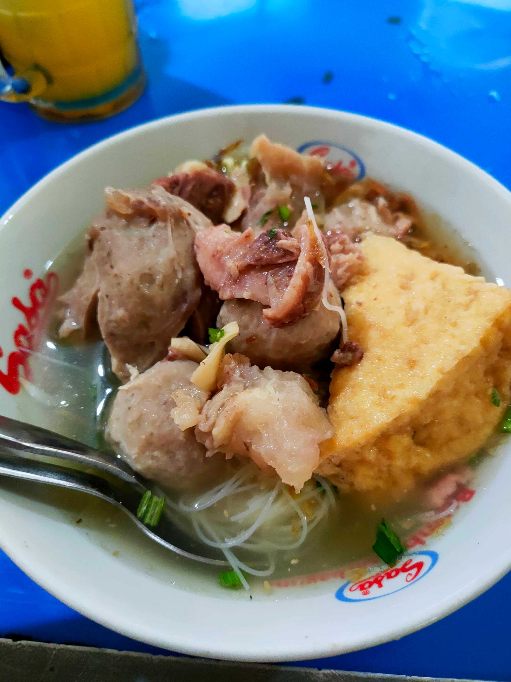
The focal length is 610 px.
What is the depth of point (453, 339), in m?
0.178
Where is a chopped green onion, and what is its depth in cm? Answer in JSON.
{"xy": [388, 544], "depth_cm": 17.9}
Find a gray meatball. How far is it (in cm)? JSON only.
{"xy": [160, 428], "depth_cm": 18.3}
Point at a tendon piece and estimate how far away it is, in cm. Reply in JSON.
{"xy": [138, 275], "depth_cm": 18.8}
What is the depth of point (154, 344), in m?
0.203
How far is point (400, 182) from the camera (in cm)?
23.4
